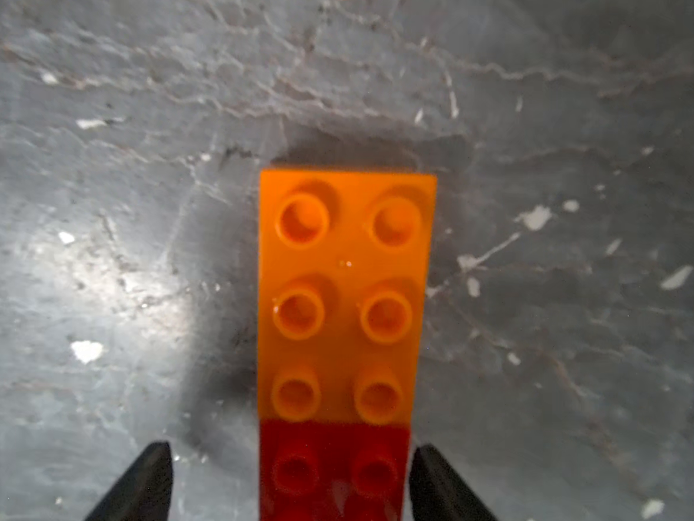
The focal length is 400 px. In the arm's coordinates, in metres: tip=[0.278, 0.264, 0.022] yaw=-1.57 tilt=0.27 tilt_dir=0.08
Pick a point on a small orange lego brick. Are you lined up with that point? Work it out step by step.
Small orange lego brick: at (342, 225)
Going straight down, the gripper lands at: (300, 464)
Offset right in the image ≈ 0.007 m
Offset up in the image ≈ 0.056 m
Image right, in the arm's axes = (cos(yaw), sin(yaw)) = (cos(-1.57), sin(-1.57)) = (0.001, -1.000)
Image up, in the arm's axes = (-sin(yaw), cos(yaw)) = (1.000, 0.001)
Move = offset right × image right + offset up × image up = 0.007 × (0.001, -1.000) + 0.056 × (1.000, 0.001) = (0.056, -0.007) m
Target = tip + move = (0.278, 0.264) + (0.056, -0.007) = (0.334, 0.257) m
Length of the move = √(0.056² + (-0.007)²) = 0.056 m
Lined up (within 0.02 m)? 0.056 ≥ 0.02, so no
